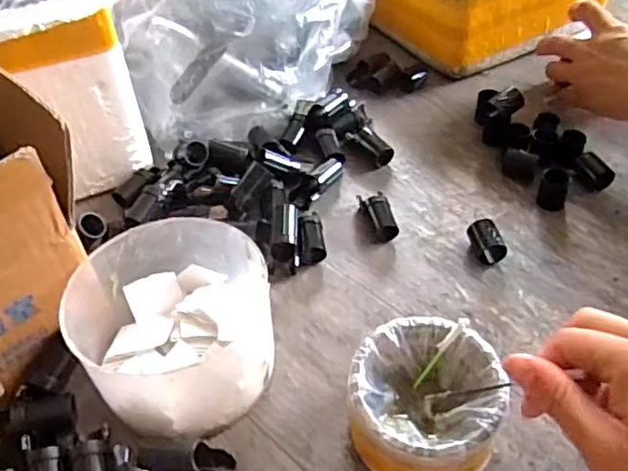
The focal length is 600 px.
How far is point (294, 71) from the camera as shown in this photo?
0.54 metres

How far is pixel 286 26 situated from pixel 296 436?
341mm

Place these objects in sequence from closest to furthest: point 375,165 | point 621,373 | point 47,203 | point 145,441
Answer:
1. point 621,373
2. point 47,203
3. point 145,441
4. point 375,165

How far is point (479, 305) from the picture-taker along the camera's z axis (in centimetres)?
42.3

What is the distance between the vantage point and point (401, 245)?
1.535 ft

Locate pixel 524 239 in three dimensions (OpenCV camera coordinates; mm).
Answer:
(165, 3, 464)

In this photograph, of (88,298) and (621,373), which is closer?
(621,373)

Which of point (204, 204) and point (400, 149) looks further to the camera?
point (400, 149)

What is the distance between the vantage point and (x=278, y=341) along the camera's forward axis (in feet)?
1.36

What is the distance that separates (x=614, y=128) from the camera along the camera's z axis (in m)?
0.55

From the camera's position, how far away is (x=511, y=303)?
1.393ft

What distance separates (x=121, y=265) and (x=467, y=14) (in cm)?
39.0

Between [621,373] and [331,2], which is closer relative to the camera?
[621,373]

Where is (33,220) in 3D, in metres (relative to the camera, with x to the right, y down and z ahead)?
(-0.148, -0.008, 0.326)

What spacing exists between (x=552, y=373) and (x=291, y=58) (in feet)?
1.20

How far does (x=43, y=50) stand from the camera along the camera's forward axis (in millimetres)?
427

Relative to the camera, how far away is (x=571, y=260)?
0.45 meters

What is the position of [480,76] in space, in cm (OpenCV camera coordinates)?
(17.7, -16.9, 62.3)

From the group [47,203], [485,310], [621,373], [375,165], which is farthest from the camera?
[375,165]

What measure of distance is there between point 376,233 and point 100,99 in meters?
0.24

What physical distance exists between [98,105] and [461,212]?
29.9 cm

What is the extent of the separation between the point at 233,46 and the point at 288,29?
0.05 meters

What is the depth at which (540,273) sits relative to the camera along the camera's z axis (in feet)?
1.45
